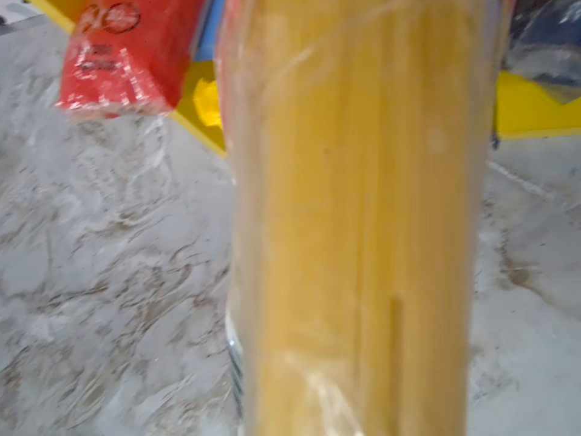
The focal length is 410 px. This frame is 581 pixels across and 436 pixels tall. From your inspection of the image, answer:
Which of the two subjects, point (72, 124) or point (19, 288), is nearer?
point (19, 288)

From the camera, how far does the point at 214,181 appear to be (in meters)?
0.43

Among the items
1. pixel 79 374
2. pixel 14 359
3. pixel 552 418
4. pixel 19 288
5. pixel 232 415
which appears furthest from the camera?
pixel 19 288

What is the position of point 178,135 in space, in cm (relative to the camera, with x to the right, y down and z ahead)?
(-12.0, -8.5, 47.8)

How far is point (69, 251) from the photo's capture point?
0.49 m

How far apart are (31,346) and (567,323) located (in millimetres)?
509

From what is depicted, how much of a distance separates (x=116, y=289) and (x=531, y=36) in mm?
421

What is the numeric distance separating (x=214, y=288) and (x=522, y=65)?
1.025 feet

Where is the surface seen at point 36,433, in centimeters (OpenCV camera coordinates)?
(-24.2, 19.6, 43.3)

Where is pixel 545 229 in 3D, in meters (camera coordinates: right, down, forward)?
(0.192, 0.008, 0.283)

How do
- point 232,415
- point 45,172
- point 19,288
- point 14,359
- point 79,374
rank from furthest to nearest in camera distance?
point 45,172 > point 19,288 > point 14,359 > point 79,374 > point 232,415

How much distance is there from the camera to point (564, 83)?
0.17 metres

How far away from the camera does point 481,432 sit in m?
0.27

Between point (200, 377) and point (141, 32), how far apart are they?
26.1 cm

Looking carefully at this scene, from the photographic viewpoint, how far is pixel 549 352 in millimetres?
259

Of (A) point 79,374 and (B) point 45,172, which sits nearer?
(A) point 79,374

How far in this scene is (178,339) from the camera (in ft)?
1.29

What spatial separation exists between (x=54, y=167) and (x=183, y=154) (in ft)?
0.63

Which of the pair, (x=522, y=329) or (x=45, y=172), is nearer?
(x=522, y=329)

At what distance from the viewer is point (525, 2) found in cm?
14.9

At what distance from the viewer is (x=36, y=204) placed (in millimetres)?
541

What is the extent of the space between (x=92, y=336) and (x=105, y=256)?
77 mm

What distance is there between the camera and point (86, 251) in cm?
48.0
